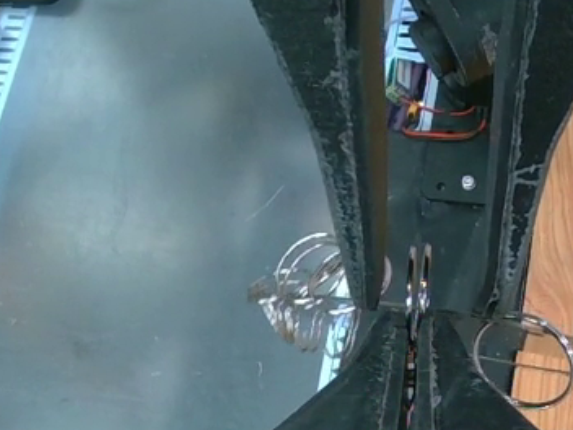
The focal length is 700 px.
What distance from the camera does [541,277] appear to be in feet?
1.488

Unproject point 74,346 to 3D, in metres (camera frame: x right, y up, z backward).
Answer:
(-0.160, -0.102, -0.570)

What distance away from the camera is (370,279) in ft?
0.436

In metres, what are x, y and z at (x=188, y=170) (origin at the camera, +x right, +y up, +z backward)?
(-0.075, 0.035, -0.581)

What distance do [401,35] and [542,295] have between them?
0.232m

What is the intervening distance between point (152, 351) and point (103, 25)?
0.298 metres

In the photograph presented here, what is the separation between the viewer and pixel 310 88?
0.359 feet

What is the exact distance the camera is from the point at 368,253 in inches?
5.08

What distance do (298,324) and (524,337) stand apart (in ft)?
0.523

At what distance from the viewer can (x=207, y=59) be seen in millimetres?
607

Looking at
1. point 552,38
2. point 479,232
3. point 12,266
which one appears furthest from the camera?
point 12,266

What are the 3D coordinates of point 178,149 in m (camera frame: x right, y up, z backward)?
(-0.084, 0.052, -0.590)

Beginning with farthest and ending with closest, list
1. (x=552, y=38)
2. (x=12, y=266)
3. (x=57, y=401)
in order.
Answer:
1. (x=12, y=266)
2. (x=57, y=401)
3. (x=552, y=38)

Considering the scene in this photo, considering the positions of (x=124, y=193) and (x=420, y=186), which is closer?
(x=420, y=186)

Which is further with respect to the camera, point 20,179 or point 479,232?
point 20,179

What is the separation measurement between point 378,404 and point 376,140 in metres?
0.052

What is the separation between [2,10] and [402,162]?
42.0 cm

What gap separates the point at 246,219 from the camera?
54.8 cm

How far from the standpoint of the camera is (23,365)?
0.581 metres

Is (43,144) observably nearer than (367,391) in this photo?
No

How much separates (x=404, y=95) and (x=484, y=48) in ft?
0.455

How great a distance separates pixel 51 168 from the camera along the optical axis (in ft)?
2.069

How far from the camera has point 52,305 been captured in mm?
588
